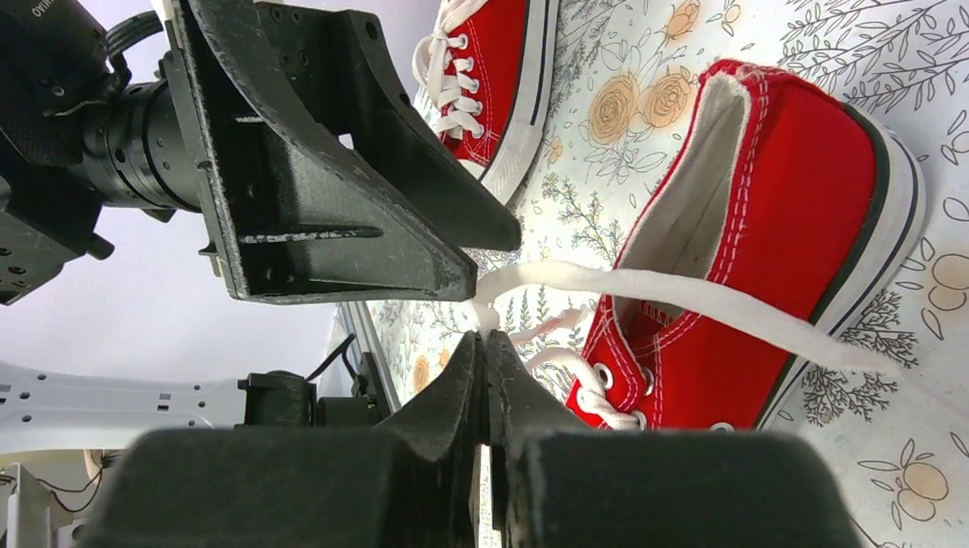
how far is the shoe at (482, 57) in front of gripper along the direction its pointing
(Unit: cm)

Around 24.4 cm.

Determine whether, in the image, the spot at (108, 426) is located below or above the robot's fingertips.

Below.

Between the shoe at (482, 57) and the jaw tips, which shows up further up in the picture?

The shoe at (482, 57).

